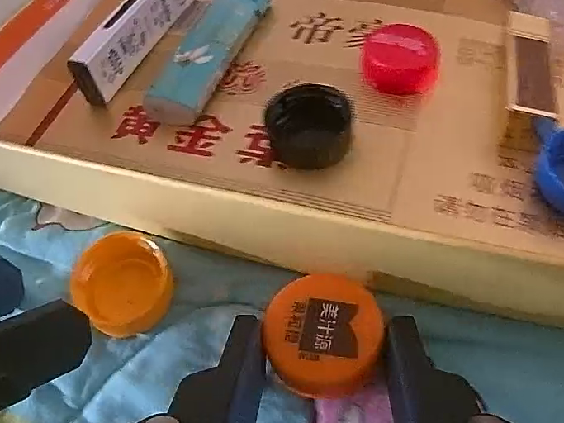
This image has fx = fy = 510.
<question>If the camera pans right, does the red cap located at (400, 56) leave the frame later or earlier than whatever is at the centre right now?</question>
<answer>later</answer>
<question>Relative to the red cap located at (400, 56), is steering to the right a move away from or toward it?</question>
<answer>toward</answer>
